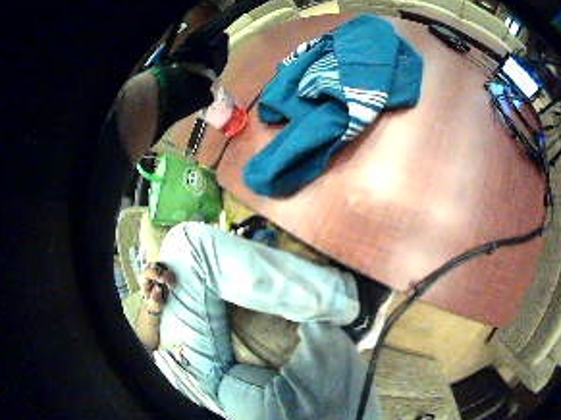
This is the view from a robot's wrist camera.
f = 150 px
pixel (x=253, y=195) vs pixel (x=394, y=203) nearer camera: pixel (x=394, y=203)
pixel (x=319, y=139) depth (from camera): 14.0 cm
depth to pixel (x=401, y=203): 12.1 cm
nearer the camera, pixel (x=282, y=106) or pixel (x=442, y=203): pixel (x=442, y=203)
